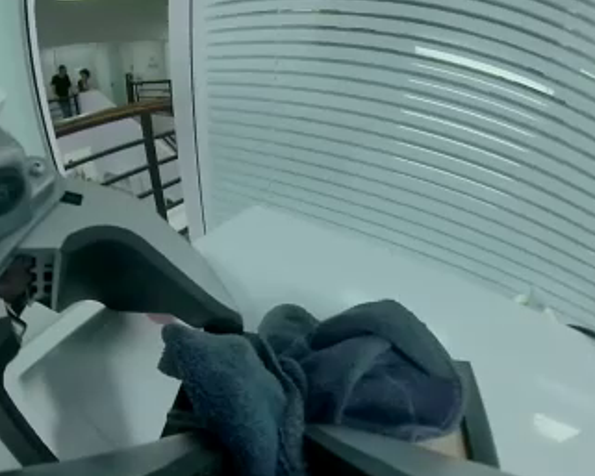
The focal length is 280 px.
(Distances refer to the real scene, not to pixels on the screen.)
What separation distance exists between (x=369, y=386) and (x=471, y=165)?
354mm

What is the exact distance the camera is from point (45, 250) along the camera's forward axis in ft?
0.287

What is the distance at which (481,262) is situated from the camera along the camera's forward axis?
0.380 metres

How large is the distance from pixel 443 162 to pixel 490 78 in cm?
12.3

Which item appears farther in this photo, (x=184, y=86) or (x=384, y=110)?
(x=184, y=86)

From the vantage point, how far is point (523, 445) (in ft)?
0.349

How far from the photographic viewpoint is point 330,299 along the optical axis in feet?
0.631

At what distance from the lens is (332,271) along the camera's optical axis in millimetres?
220

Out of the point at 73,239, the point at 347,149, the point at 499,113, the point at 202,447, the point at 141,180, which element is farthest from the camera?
the point at 141,180

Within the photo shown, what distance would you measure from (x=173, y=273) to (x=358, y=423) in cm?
10.6

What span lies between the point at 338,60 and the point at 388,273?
12.45 inches

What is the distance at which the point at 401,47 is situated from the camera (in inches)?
13.01

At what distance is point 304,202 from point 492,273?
317mm

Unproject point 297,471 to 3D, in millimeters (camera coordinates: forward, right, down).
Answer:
(73, 1, 77)

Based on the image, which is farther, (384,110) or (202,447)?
(384,110)

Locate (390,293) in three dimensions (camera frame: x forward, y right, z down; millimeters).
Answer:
(202, 70, 40)

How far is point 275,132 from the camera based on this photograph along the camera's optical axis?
45.4 cm

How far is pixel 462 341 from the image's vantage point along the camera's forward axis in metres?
0.168

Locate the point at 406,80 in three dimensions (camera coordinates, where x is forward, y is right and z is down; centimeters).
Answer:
(34.5, 14.2, -21.0)

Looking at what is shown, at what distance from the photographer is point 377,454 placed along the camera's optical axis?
0.066 m

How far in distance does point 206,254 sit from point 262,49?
35.9cm

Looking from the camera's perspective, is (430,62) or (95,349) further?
(430,62)

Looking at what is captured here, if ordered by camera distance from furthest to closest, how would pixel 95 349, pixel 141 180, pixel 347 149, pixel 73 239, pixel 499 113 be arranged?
pixel 141 180, pixel 347 149, pixel 499 113, pixel 95 349, pixel 73 239
